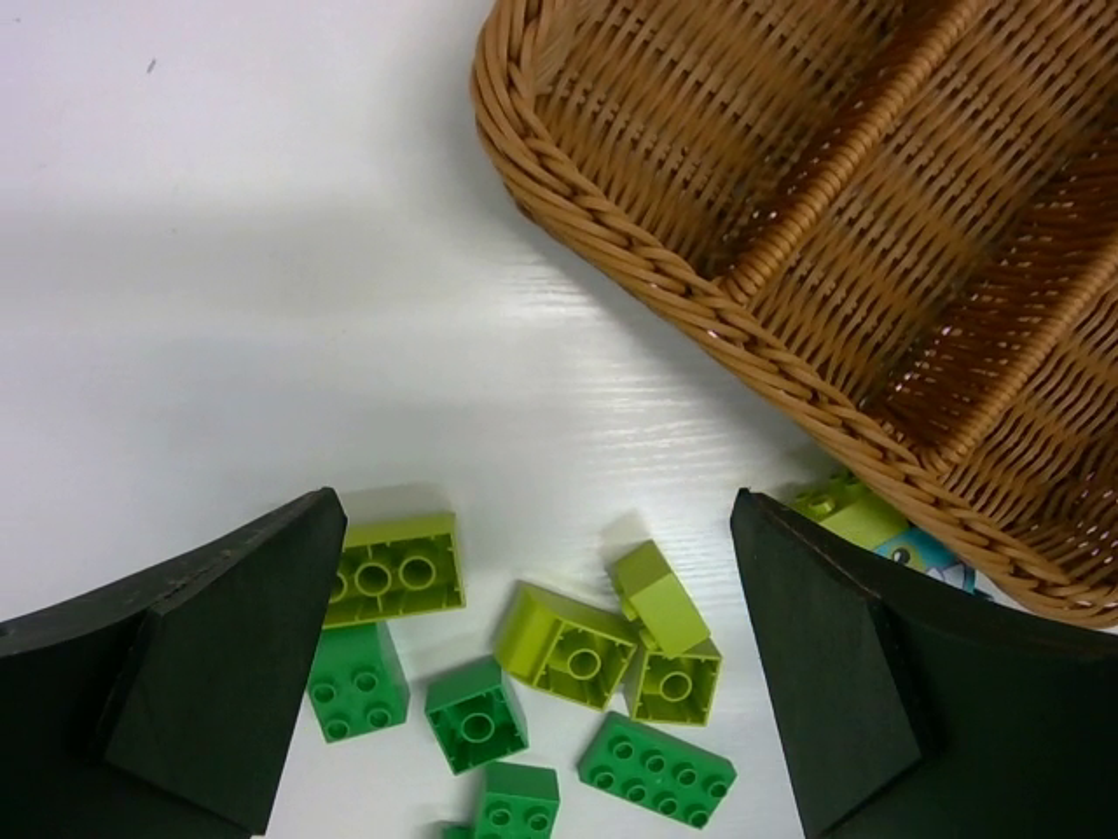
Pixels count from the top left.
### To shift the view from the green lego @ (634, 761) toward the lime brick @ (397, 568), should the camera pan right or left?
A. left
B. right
A

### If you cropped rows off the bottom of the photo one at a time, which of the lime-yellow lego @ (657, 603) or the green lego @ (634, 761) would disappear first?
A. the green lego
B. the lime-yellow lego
A

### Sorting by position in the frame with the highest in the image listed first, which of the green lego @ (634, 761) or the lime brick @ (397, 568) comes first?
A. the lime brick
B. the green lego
A

